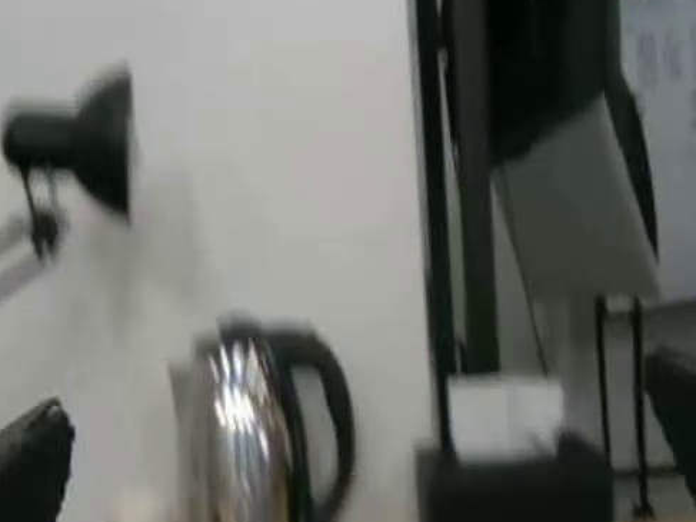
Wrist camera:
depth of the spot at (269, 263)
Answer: It's 34.2 inches away.
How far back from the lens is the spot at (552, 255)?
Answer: I'd say 78.8 inches.
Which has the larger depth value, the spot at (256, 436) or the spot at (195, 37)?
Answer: I'd go with the spot at (195, 37).
